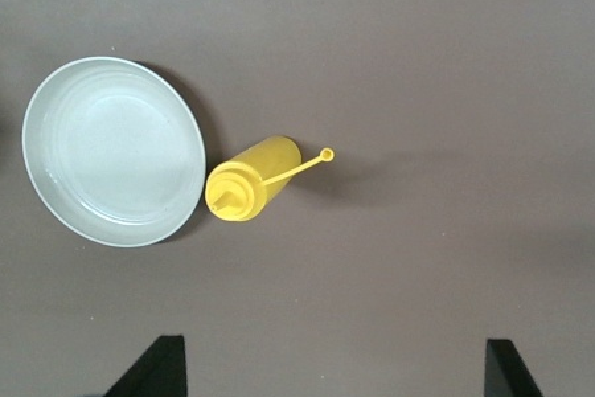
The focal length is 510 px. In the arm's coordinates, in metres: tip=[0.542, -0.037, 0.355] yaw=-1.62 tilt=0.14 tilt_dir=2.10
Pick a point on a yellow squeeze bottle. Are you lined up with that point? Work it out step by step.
Yellow squeeze bottle: at (250, 180)
Where the gripper would land: (399, 156)
Offset right in the picture ~ -0.105 m
Offset up in the picture ~ 0.005 m (measured parallel to the ground, though from here the point appears below the landing spot)
Picture right, in the arm's axes = (cos(yaw), sin(yaw)) = (cos(-1.62), sin(-1.62)) = (-0.049, -0.999)
Picture up, in the arm's axes = (-sin(yaw), cos(yaw)) = (0.999, -0.049)
Move = offset right * picture right + offset up * picture up = -0.105 * (-0.049, -0.999) + 0.005 * (0.999, -0.049) = (0.010, 0.105) m
New position = tip + move = (0.542, -0.037) + (0.010, 0.105) = (0.552, 0.068) m
Distance to move = sqrt(0.010**2 + 0.105**2) = 0.105 m
Lined up (within 0.02 m)? 0.105 >= 0.02, so no
